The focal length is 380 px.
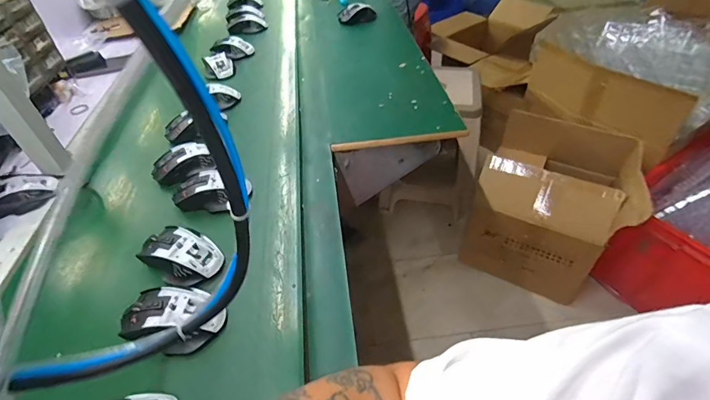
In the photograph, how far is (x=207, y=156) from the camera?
0.635 metres

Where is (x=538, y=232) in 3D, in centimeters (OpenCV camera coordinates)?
(52.3, 9.2, 111.6)

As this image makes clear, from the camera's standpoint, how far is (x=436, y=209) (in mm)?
1489

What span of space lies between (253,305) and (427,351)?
2.720 feet

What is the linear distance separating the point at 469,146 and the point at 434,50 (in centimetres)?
87.2

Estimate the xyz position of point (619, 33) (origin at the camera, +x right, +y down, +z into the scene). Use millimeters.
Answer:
(972, -615, 1428)

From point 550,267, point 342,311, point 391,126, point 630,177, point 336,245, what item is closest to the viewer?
point 342,311

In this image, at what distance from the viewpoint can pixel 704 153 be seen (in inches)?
47.67

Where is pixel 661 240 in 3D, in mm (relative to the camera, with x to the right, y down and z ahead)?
(814, 107, 1047)

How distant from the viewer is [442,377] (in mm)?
264

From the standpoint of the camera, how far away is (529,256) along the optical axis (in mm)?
1197

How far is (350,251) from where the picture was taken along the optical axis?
4.560 ft

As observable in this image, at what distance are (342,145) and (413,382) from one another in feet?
1.503

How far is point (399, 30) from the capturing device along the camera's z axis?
1.021 m

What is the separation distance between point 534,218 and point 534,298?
1.080 ft

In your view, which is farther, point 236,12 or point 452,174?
point 452,174

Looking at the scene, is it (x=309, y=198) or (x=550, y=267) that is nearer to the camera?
(x=309, y=198)

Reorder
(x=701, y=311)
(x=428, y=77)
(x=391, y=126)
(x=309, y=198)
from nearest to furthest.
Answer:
(x=701, y=311), (x=309, y=198), (x=391, y=126), (x=428, y=77)

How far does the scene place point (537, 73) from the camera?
1.385m

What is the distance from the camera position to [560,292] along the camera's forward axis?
1.242 m

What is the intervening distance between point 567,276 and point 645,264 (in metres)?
0.200

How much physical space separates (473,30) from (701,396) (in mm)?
2370
